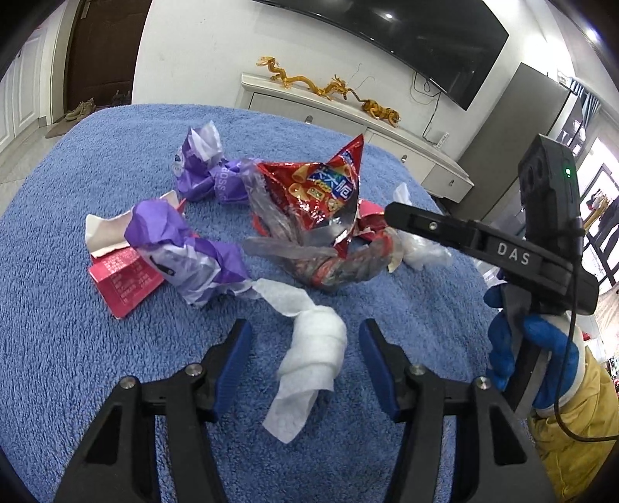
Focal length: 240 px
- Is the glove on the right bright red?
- No, it's blue and white.
- Next, the distance between the twisted white tissue at (x=313, y=348) and point (x=202, y=262). In m, please. Tell me briefly.
- Roughly 0.062 meters.
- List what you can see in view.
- Crumpled purple and red wrappers, white tissue, a blue towel-like cover, gripper jaws, a second handheld gripper, a gloved hand, a TV, a white cabinet and a gold dragon ornament.
- Of the two, point (x=351, y=86) and point (x=109, y=192), which one is farther back? Answer in a sentence.
- Point (x=351, y=86) is the more distant one.
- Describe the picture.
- A gripper's jaws are either side of a twisted white tissue on a blue cloth-covered surface strewn with crumpled wrappers, while a gloved hand holds another gripper on the right.
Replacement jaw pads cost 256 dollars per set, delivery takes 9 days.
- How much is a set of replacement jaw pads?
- A set costs 256 dollars.
- What's the camera depth reading for the twisted white tissue at (x=313, y=348), in m? Answer in a sentence.
- The camera is 0.102 meters from the twisted white tissue at (x=313, y=348).
